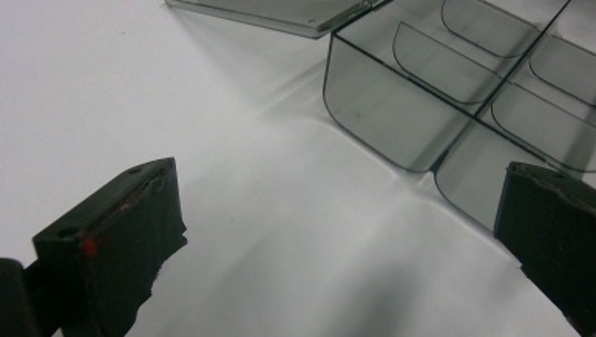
What's the distance to the spot at pixel (579, 61) from the camera position? Answer in cm. A rough figure will do. Format: JSON
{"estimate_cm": 21}
What's the distance to the spot at pixel (210, 272) from the camera position? Answer in cm. A rough figure will do. Format: JSON
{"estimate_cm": 12}
What's the distance to the spot at pixel (115, 280) from the camera position? Answer in cm. A rough figure will do. Format: JSON
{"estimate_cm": 6}
